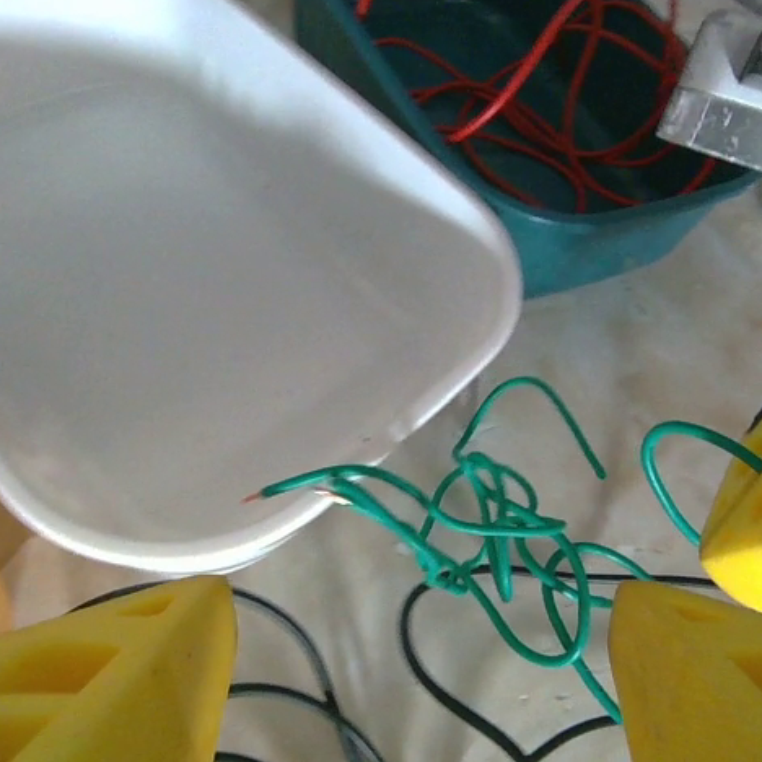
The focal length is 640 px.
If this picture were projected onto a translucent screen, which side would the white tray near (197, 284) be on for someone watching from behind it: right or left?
Right
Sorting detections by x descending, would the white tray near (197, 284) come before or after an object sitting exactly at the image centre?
After
